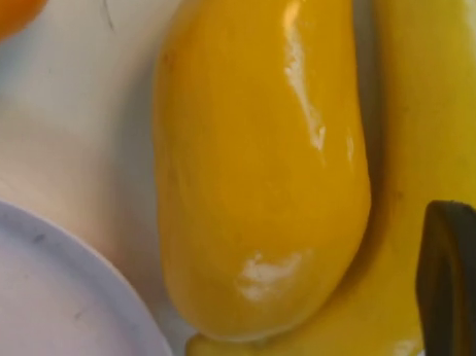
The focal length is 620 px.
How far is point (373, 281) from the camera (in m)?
0.197
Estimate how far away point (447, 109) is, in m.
0.184
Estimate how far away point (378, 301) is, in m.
0.197
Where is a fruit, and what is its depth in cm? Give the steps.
Location: (261, 173)
Edge pixels: (154, 147), (362, 130)
Size in pixels = √((362 - 154)² + (147 - 130)²) = 209 px
Physical size ≈ 5.9 cm
Depth = focal length · physical size / size in pixels = 620 · 5.9 / 209 = 17.5 cm
